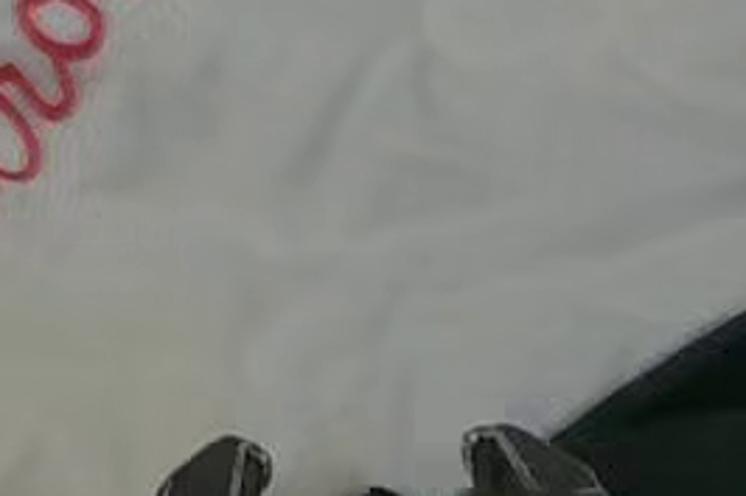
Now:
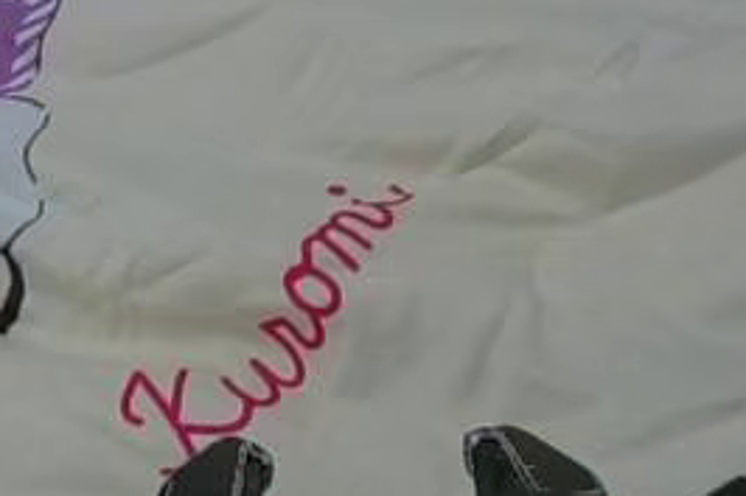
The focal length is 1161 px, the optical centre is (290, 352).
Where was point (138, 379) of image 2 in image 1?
out of view
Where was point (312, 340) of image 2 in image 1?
[56, 105]
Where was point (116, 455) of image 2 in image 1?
out of view
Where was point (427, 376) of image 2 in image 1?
[237, 149]
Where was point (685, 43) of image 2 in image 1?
out of view
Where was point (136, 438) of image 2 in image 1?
out of view
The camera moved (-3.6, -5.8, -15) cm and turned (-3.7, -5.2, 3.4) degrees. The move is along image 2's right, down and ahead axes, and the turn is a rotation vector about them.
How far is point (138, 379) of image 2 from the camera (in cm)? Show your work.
Match in image 1: out of view, so can't triangulate
Estimated depth ≈ 38.5 cm
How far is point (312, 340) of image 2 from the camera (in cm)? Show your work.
Match in image 1: (56, 105)
Lens distortion: small
With the camera's turn undone = (56, 105) rotated by (3.7, 5.2, -3.4) degrees = (145, 41)
Parallax in y = 41 - 340 = -299 px
Pixels from centre = 41 - 352 = -311 px
Depth = (focal length · move down - pixels from centre · move ahead) / parallax = (1161 · (-5.8) - (-311) · (-15)) / (-299) = (-6733.8 - 4665) / (-299) = -11398.8 / (-299) = 38.1 cm
